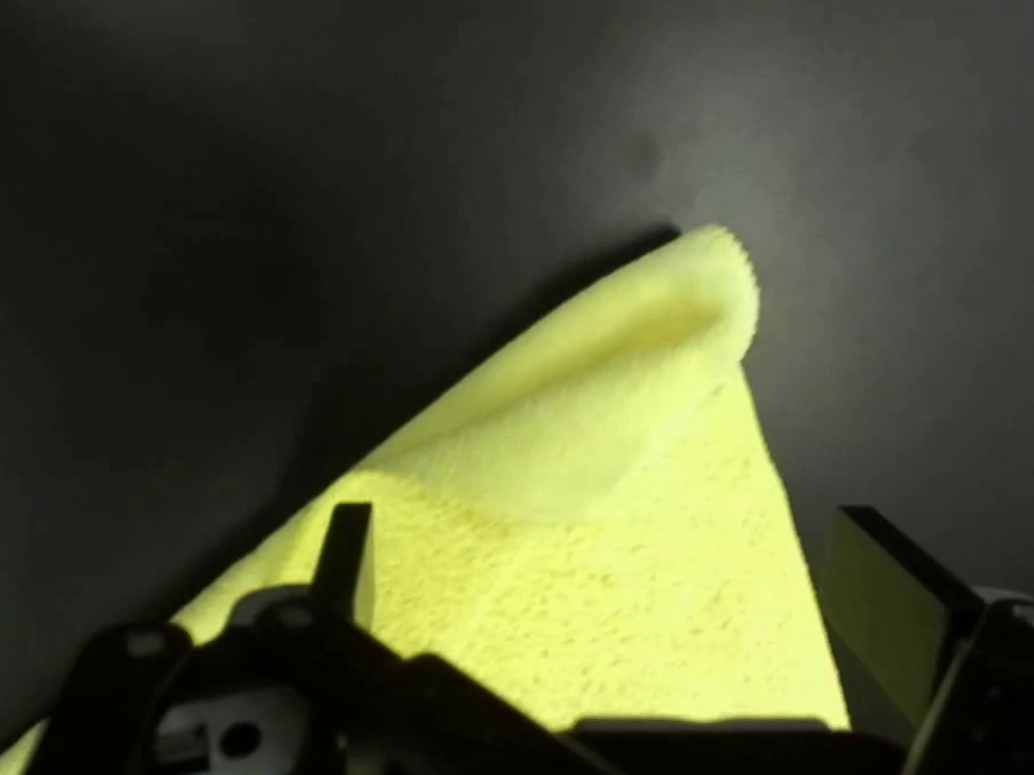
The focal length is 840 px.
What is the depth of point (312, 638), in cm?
11.0
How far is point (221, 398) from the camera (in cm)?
19.8
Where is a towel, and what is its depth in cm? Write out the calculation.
Pixel: (590, 564)
Opposite edges: (196, 599), (777, 477)
Apparent size = √((777 − 196)² + (599 − 477)²) = 594 px
Actual size ≈ 15.7 cm
Depth = focal length × actual size / apparent size = 840 × 15.7 / 594 = 22.2 cm
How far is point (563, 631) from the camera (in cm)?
22.5
